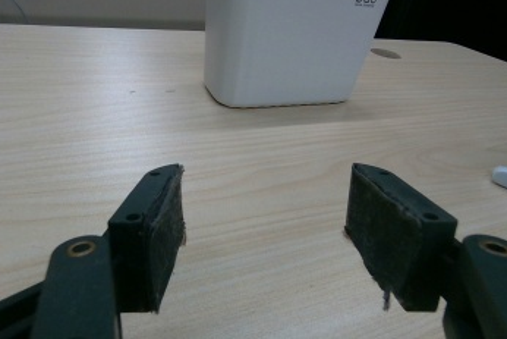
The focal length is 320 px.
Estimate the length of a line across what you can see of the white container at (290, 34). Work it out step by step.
Actual span: about 14.5 cm
Edges: (205, 46), (369, 46)
Span in pixels = 369 - 205 = 164 px
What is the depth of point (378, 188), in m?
0.09
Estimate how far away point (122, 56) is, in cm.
34.5
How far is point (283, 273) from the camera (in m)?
0.15
